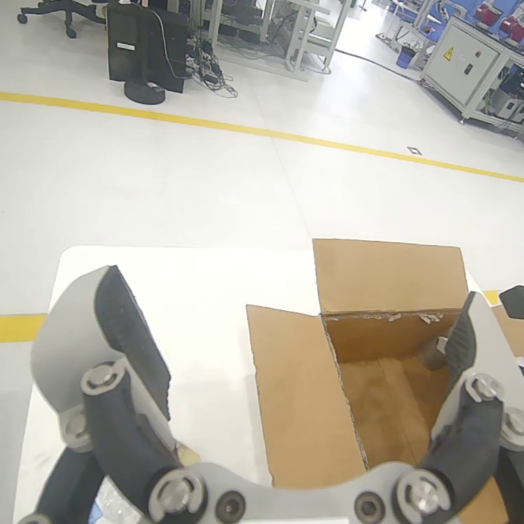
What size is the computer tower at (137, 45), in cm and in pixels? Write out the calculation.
Actual span ≈ 46.9 cm
Edges: (108, 41), (186, 52)
Span in pixels = √((186 - 108)² + (52 - 41)²) = 79 px
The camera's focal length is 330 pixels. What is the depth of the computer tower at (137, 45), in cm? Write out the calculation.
Distance from the camera = focal length · actual span / span in pixels = 330 · 46.9 / 79 = 195.9 cm
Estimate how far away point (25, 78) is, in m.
1.837
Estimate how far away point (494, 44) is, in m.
3.619
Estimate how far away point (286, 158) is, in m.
2.217
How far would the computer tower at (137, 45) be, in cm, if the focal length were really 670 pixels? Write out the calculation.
Distance from the camera = focal length · actual span / span in pixels = 670 · 46.9 / 79 = 397.8 cm
